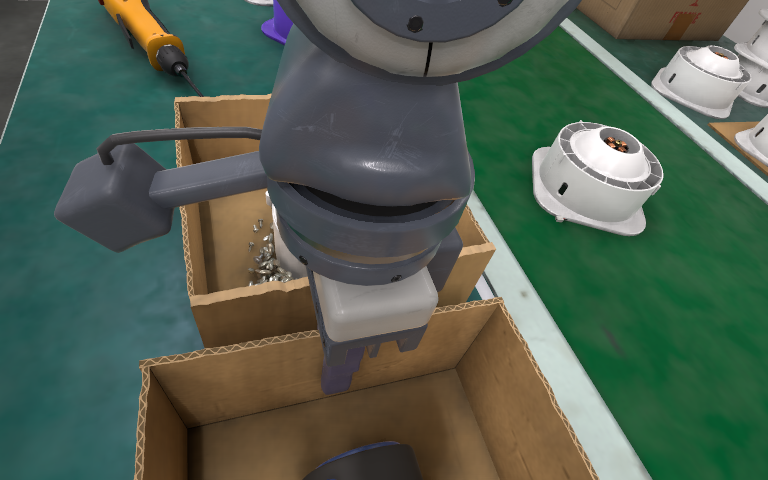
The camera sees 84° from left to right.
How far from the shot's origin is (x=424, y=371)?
320mm

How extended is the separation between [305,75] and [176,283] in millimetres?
302

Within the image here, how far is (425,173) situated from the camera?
0.111 m

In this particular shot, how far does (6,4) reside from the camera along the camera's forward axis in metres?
1.974

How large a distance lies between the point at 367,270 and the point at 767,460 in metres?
0.390

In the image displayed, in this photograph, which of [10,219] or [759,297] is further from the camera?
[759,297]

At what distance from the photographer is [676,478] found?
1.008 ft

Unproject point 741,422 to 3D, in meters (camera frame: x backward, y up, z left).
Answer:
(-0.345, -0.148, -0.290)

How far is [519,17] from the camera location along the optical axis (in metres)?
0.077

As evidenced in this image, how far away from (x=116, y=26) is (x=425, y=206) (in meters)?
0.652

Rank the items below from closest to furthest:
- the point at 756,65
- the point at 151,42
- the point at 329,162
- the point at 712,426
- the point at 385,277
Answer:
the point at 329,162, the point at 385,277, the point at 712,426, the point at 151,42, the point at 756,65

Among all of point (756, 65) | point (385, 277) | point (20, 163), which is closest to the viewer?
point (385, 277)

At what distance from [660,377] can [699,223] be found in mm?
244

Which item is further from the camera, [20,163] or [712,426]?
[20,163]

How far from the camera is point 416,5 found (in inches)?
2.85

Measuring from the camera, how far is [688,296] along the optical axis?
0.425 meters

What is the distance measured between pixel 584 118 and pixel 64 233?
64.4 cm

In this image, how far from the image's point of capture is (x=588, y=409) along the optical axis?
32.8cm

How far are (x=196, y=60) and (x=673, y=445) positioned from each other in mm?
653

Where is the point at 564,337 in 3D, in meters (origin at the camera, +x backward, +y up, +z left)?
(-0.368, -0.084, -0.156)

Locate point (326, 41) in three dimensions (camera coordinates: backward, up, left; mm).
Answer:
(-86, 40, 12)

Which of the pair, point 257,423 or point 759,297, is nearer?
point 257,423

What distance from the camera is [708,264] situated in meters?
0.461
